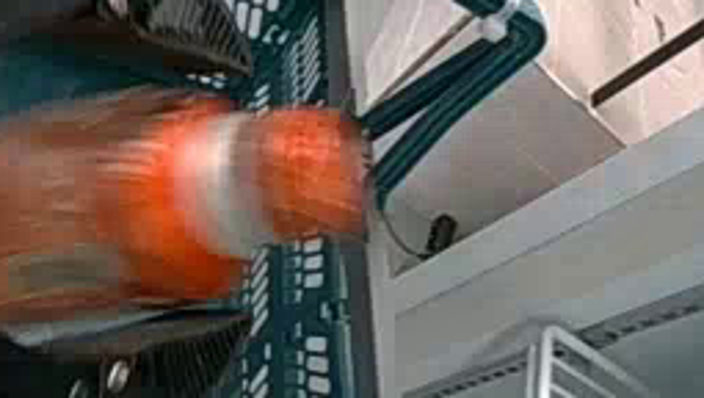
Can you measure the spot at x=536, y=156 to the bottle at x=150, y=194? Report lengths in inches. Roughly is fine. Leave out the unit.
49
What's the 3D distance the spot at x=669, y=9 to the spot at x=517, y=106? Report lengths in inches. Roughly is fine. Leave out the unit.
49
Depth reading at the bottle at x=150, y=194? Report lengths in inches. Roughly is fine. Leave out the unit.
6
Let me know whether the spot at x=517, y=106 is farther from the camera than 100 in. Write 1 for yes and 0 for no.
0
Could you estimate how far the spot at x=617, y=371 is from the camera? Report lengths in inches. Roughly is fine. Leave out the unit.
15
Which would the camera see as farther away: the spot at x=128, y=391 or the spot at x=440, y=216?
spot at x=440, y=216
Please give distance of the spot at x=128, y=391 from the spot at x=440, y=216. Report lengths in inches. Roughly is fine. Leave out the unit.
57
